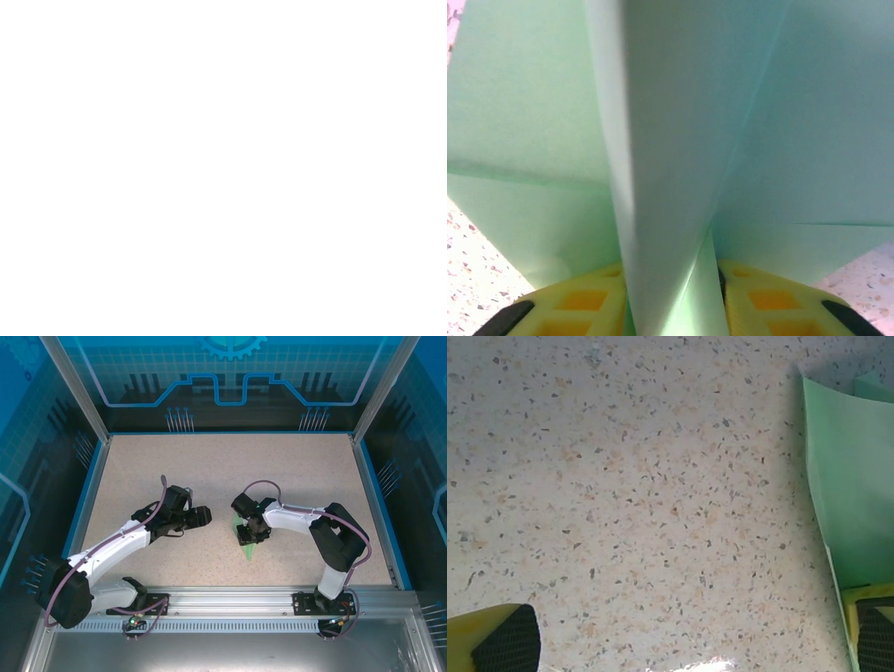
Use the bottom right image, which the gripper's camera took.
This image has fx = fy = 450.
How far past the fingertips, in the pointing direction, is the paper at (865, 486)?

15.1 cm

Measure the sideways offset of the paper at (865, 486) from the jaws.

9.2 cm right

